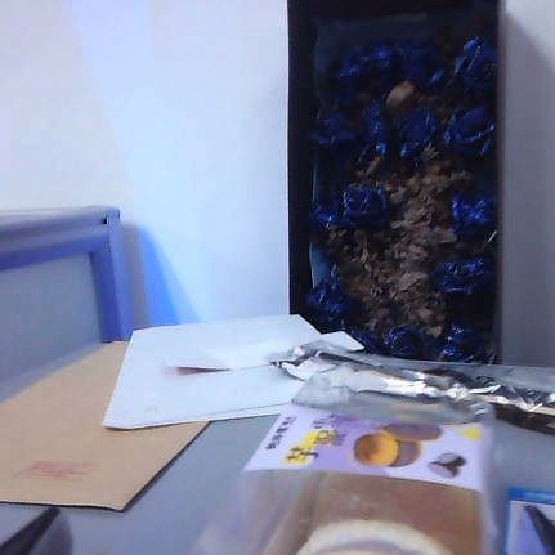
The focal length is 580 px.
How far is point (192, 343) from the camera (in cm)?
47.4
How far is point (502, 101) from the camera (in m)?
0.57
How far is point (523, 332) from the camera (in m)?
0.69
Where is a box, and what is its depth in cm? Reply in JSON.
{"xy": [347, 18], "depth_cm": 62.0}
